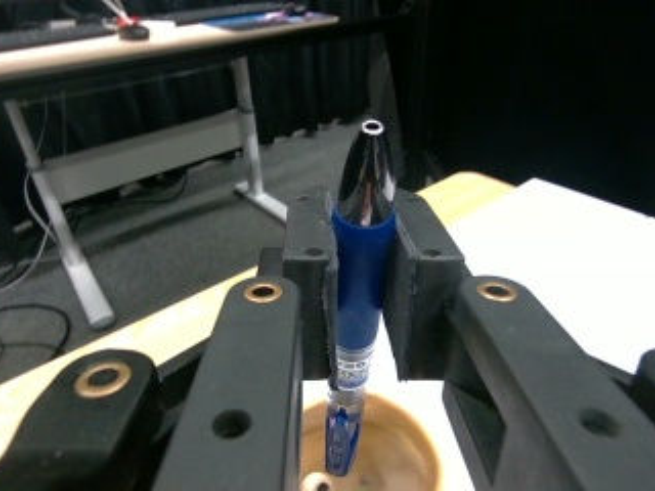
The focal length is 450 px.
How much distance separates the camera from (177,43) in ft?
3.239

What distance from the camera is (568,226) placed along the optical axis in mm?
459

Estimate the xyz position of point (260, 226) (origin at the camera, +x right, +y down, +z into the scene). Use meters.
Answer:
(-0.261, -0.076, 1.742)

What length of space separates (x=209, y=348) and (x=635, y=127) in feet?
3.259

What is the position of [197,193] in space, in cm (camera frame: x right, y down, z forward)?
(-58.9, -23.6, 200.6)

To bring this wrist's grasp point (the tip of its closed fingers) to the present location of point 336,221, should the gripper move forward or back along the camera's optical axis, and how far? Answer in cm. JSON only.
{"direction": "back", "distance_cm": 1.8}

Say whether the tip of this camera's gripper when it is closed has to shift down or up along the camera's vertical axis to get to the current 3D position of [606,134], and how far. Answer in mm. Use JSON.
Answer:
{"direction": "up", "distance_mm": 222}

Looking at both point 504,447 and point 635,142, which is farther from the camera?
point 635,142

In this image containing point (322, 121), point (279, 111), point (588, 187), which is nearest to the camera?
point (588, 187)

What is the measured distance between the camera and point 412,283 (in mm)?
84

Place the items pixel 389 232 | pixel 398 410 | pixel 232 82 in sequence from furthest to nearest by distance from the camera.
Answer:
pixel 232 82 > pixel 398 410 > pixel 389 232

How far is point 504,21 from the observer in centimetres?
100.9

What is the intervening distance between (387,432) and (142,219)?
1815mm

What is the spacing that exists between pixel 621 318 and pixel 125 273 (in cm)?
148.6

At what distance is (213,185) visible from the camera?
206.7 cm

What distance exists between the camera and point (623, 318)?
346 millimetres

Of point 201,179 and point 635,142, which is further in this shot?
point 201,179

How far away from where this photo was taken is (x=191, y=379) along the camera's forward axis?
74 mm

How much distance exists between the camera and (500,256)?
1.376ft

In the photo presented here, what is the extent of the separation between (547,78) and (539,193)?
22.53 inches

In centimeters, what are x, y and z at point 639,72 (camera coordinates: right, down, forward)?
(55.4, -30.7, 79.2)

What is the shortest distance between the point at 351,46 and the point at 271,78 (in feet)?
1.776

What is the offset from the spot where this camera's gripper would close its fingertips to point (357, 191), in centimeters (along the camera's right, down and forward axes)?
(-0.2, -1.3, -2.3)

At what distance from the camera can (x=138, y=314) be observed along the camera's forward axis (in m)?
1.335

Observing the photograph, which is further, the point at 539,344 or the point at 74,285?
the point at 74,285

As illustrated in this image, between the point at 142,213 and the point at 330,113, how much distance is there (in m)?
1.253

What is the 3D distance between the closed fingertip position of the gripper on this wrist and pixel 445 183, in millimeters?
504
